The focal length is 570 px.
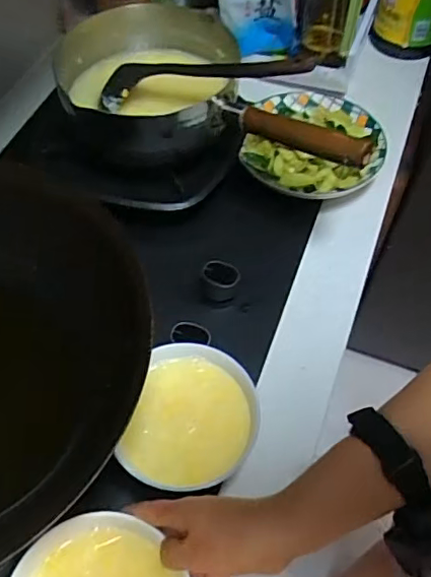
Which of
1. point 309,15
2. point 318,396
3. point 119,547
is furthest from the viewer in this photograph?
point 309,15

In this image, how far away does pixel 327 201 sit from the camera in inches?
29.60

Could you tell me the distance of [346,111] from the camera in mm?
822

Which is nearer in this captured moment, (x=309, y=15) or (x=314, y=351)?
(x=314, y=351)

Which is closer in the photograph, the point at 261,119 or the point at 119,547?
the point at 119,547

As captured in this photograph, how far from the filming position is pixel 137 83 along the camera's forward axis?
26.77 inches

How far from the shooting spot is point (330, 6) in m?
0.877

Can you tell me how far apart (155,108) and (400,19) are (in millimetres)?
470

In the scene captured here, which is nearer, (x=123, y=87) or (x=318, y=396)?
(x=318, y=396)

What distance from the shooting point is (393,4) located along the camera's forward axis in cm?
92.2

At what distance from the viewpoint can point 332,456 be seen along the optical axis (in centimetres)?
41.7

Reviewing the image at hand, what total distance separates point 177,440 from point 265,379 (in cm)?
13.5

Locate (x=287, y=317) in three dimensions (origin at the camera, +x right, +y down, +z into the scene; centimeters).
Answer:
(8.3, 3.4, 65.8)

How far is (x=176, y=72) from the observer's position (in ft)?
2.157

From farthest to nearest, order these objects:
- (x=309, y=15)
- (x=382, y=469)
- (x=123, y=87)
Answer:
(x=309, y=15) → (x=123, y=87) → (x=382, y=469)

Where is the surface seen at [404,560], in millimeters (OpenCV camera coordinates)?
(139, 200, 420)

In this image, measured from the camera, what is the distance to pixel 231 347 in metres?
0.667

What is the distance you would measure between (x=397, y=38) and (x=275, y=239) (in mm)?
469

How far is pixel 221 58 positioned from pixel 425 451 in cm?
55.8

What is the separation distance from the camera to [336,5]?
34.42 inches

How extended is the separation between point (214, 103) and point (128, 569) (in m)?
0.476

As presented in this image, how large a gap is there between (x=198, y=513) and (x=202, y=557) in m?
0.031

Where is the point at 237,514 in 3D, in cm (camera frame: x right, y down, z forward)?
(1.6, 16.3, 40.7)
